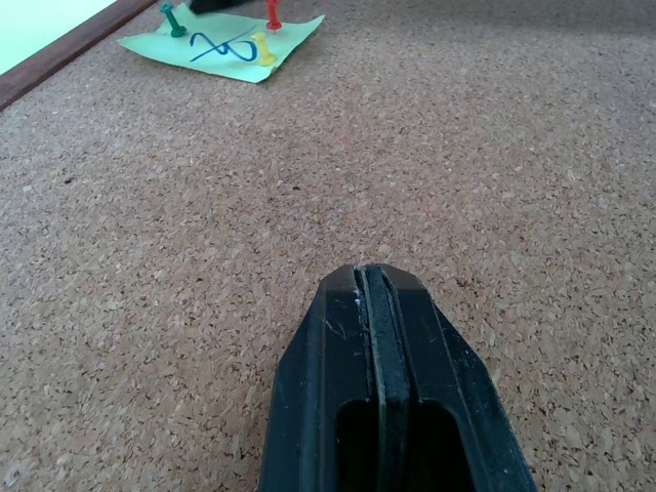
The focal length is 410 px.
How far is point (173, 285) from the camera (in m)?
0.11
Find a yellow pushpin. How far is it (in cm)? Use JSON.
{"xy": [268, 56], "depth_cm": 18.1}
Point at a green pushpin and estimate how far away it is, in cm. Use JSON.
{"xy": [178, 30], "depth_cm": 19.6}
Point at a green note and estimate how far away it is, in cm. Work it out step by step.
Pixel: (217, 45)
Edge pixels: (132, 36), (292, 49)
Size in pixels = sqrt((292 - 132)^2 + (49 - 36)^2) = 161 px
Actual size: about 7.9 cm
Depth = focal length * actual size / size in pixels = 410 * 7.9 / 161 = 20.1 cm
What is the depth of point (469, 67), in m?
0.17
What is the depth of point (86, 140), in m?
0.15
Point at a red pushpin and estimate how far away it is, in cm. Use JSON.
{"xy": [274, 25], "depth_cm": 19.4}
